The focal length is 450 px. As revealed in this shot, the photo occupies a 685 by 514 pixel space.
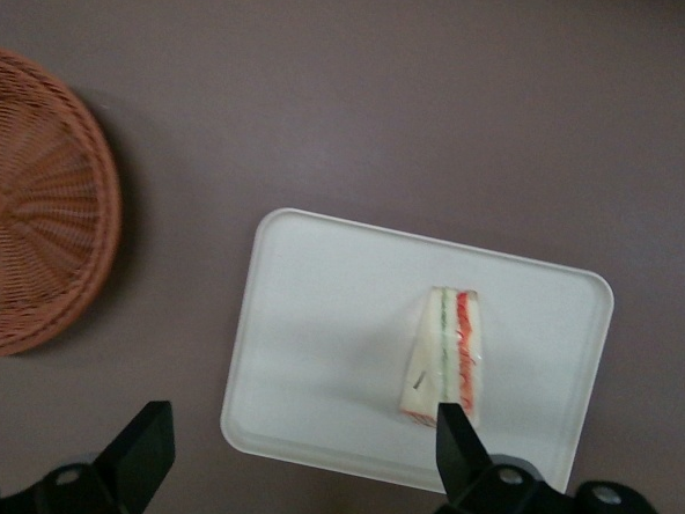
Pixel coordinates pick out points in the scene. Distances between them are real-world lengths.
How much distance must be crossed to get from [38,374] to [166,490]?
7.37 inches

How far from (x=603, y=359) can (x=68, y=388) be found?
0.575m

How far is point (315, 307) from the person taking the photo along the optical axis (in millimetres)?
473

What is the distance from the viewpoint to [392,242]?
0.468 m

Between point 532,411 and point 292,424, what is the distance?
0.258m

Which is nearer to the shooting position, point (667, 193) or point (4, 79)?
point (4, 79)

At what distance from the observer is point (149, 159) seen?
1.533ft

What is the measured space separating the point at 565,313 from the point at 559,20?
0.299m

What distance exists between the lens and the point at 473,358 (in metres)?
0.424

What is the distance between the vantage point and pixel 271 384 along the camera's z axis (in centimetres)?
47.8

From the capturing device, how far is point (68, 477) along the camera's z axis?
0.335ft

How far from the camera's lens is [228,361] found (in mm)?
479

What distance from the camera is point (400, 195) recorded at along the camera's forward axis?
18.41 inches

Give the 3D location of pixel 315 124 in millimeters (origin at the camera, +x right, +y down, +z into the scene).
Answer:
(-28, -137, 465)

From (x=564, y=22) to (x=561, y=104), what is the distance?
8.2cm

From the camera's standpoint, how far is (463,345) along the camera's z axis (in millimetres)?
433

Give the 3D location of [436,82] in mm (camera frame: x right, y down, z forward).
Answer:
(96, -178, 461)

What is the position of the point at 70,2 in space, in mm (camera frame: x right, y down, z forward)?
(-278, -259, 460)

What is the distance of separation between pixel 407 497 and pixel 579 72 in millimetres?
482
